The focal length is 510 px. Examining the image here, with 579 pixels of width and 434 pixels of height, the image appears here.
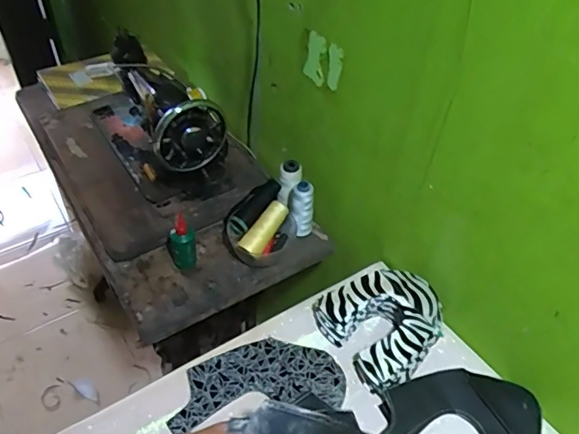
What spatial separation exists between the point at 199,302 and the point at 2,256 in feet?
4.207

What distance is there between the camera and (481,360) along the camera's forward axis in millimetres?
781

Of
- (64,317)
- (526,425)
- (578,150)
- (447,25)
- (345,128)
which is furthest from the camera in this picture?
(64,317)

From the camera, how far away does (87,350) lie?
152.9 cm

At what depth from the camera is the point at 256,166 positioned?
3.546ft

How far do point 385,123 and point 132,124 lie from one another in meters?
0.617

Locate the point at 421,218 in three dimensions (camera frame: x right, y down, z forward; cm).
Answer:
(20.3, 0.3, 80.6)

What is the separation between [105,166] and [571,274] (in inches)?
33.61

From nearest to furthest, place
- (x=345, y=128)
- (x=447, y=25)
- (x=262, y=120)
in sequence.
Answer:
(x=447, y=25), (x=345, y=128), (x=262, y=120)

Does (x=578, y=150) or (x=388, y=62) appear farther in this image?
(x=388, y=62)

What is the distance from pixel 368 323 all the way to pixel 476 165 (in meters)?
0.288

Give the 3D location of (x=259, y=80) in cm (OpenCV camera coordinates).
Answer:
(-6.2, -27.5, 101.9)

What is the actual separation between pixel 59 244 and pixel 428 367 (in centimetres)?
141.2

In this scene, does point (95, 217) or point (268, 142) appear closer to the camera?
point (95, 217)

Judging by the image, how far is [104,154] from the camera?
107.1 centimetres

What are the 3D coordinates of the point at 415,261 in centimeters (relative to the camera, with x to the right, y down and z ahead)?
(20.7, 7.4, 85.8)

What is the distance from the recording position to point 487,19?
22.55 inches

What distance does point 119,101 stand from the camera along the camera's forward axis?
3.900 feet

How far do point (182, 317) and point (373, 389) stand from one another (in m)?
0.321

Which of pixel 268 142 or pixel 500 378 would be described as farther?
pixel 268 142

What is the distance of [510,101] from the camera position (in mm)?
586

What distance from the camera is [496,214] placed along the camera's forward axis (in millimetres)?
672

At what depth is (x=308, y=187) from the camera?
2.927 feet
